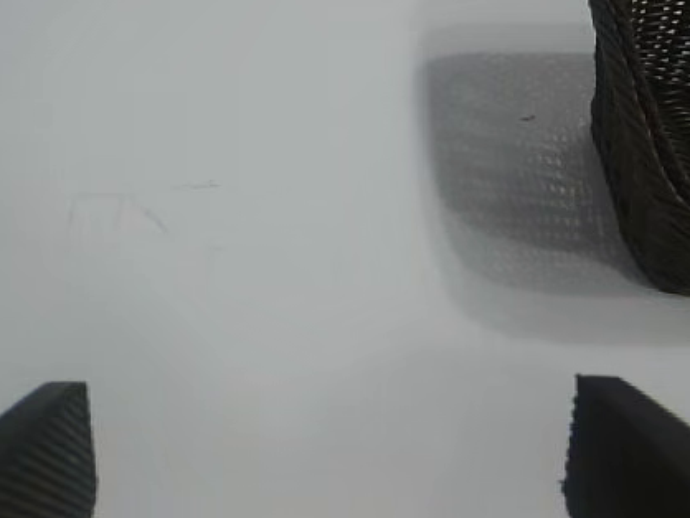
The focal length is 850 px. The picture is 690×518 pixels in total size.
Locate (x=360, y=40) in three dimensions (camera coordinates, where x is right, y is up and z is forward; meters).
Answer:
(0.010, 0.139, 0.539)

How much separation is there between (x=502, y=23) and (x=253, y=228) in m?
0.236

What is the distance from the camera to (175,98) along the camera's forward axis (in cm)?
49.5

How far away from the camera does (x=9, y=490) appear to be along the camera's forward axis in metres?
0.092

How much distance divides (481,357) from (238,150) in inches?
7.00

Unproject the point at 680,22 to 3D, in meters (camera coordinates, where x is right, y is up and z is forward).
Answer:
(0.184, 0.130, 0.467)

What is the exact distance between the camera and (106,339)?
394mm

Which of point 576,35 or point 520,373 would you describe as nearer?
point 520,373

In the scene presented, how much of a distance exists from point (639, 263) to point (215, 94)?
0.254 metres

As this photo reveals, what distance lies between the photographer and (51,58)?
1.670 feet

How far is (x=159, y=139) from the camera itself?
1.556 ft

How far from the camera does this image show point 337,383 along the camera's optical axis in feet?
1.273

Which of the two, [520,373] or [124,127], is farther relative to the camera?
[124,127]

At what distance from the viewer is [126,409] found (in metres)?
0.373

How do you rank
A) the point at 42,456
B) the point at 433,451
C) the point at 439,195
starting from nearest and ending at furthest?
the point at 42,456 → the point at 433,451 → the point at 439,195

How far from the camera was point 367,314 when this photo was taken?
1.353 ft

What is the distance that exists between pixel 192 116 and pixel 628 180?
240mm

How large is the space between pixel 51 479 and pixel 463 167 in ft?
1.291

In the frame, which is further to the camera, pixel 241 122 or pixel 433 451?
pixel 241 122

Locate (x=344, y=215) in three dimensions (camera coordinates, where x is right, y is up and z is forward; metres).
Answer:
(0.000, 0.023, 0.450)

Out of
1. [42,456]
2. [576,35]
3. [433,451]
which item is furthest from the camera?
[576,35]

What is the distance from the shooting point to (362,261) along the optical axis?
1.414 feet

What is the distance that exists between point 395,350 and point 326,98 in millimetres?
176
